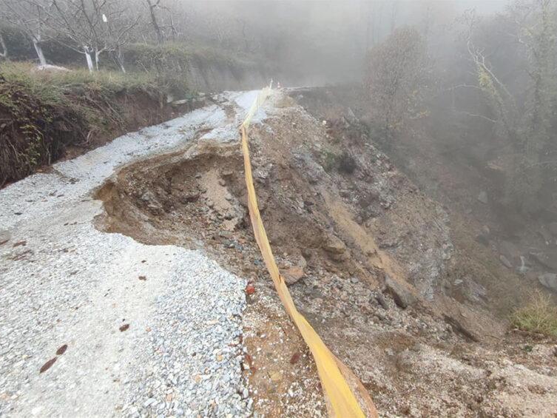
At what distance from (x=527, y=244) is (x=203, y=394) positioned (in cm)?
1863

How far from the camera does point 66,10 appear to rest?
16.7 metres

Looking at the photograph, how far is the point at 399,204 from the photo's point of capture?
1304 centimetres

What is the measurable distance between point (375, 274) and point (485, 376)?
530cm

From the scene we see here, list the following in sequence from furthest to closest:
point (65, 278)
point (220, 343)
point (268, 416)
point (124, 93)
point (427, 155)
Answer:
1. point (427, 155)
2. point (124, 93)
3. point (65, 278)
4. point (220, 343)
5. point (268, 416)

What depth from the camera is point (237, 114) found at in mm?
12201

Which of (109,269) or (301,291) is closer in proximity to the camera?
(109,269)

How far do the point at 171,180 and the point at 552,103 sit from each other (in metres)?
20.3

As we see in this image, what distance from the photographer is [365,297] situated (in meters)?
6.50

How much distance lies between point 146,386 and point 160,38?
63.5 feet

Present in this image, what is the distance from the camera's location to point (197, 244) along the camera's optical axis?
5.44 m

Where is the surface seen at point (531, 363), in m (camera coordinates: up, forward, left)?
(-2.07, 3.53, -3.40)

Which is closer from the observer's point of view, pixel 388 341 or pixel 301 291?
pixel 388 341

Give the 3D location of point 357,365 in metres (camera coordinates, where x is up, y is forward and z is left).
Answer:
(-1.95, 3.28, -0.99)

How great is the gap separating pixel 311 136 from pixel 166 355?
11.0 m

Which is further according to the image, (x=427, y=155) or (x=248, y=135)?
(x=427, y=155)

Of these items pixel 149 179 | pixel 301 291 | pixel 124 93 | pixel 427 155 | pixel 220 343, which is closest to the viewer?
pixel 220 343

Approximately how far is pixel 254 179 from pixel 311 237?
2570mm

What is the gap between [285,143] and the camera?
10.7 metres

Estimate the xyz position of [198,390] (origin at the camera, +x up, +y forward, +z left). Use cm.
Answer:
(-179, 259, 79)

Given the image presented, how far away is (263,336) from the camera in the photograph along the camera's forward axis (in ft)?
10.5

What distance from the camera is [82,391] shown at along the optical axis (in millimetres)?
2528

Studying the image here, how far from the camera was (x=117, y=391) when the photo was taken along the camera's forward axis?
2559 mm
